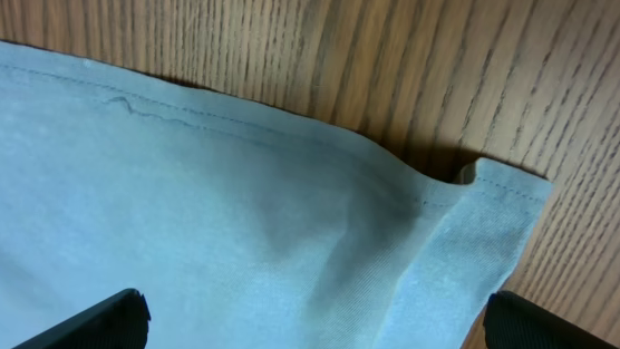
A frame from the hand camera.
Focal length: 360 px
How far is the point at (611,209) from me, looking through this camera? Tell me briefly.
Looking through the camera, the point at (611,209) is about 5.9 in away.
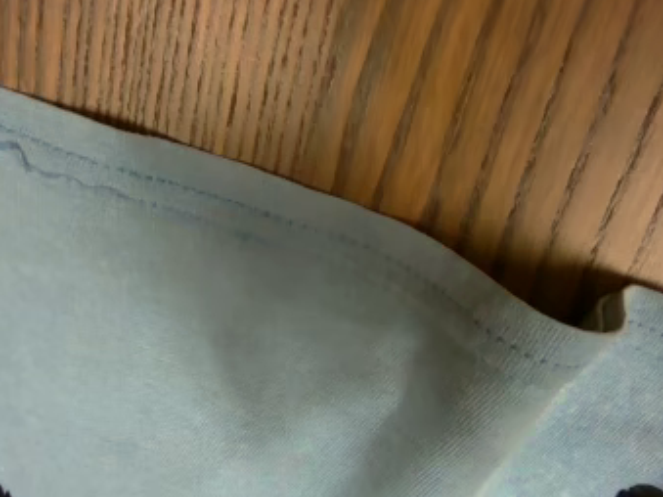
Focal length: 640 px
How far is the point at (132,384) from me, looking through this camera? Tell me briefly.
Looking through the camera, the point at (132,384) is about 6.6 in away.
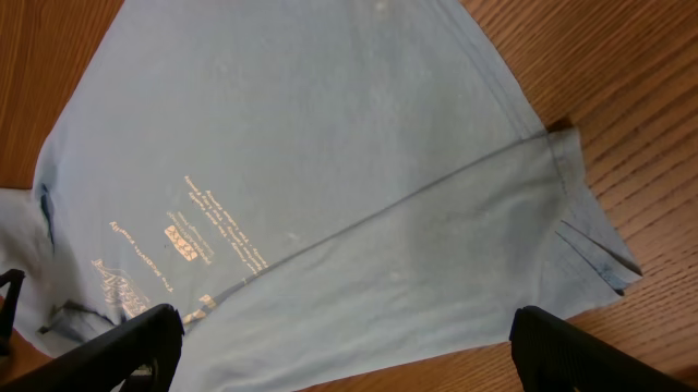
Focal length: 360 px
How far is the point at (677,158) from me, looking through this camera? Tell me briefly.
Looking through the camera, the point at (677,158) is about 7.7 in away.
